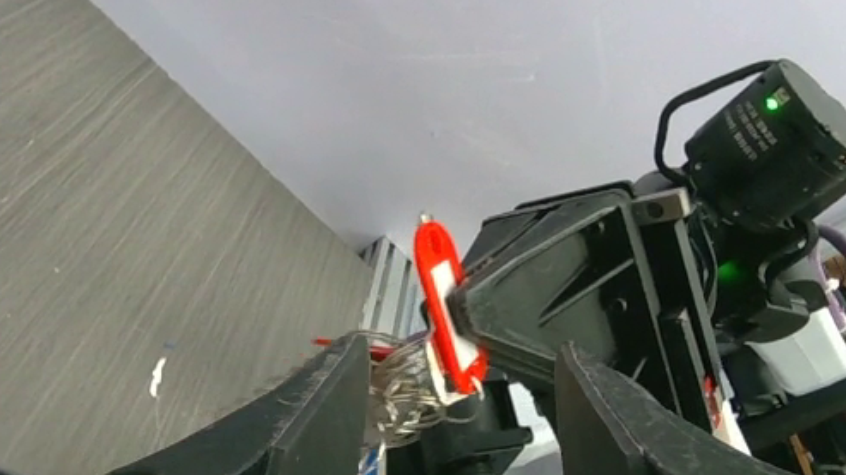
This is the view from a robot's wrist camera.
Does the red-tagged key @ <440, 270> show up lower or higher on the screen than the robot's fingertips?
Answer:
The red-tagged key @ <440, 270> is higher in the camera image.
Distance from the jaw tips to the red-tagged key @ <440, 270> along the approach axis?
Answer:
That'd be 3.1 centimeters.
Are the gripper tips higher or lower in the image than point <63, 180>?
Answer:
The gripper tips are lower in the image.
